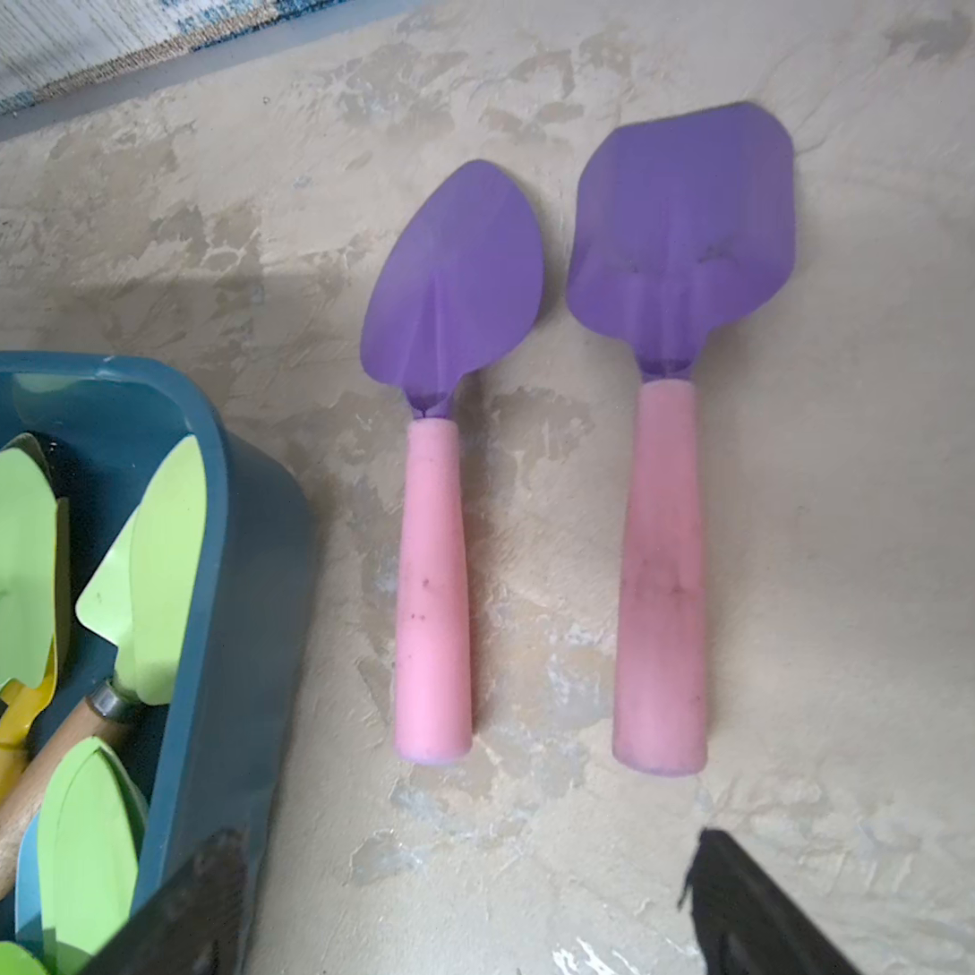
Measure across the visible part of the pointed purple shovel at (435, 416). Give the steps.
Actual span: about 18.7 cm
Edges: (394, 673), (476, 161)
Span in pixels = sqrt((476 - 394)^2 + (673 - 161)^2) = 519 px
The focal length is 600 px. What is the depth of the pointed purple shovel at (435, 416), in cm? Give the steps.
Depth = focal length * actual span / span in pixels = 600 * 18.7 / 519 = 21.6 cm
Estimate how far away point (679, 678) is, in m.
0.161
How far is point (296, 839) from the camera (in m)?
0.219
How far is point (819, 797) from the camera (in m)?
0.164
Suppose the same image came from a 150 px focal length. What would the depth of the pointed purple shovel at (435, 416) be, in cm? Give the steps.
Depth = focal length * actual span / span in pixels = 150 * 18.7 / 519 = 5.4 cm
